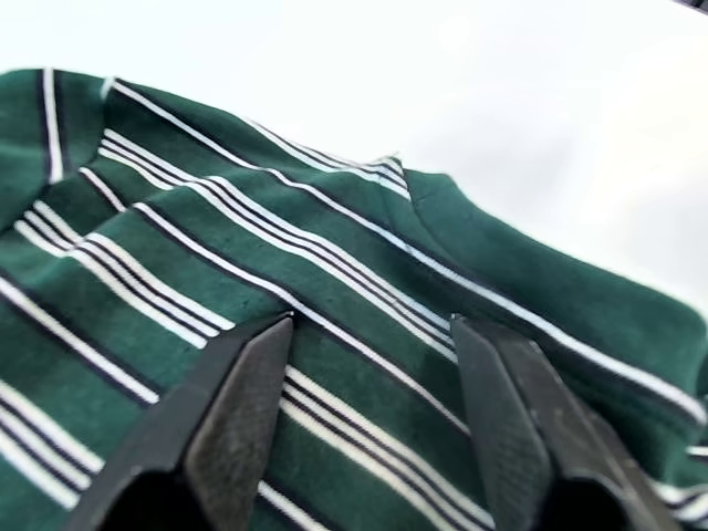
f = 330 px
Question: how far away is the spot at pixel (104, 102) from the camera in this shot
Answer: 12.1 cm

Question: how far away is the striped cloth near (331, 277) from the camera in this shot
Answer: 10.3 cm

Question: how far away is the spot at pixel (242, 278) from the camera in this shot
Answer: 10.1 cm

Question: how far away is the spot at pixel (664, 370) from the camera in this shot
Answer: 8.0 cm

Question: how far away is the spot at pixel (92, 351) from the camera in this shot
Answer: 8.5 cm

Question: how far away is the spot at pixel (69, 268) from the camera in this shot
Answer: 9.0 cm

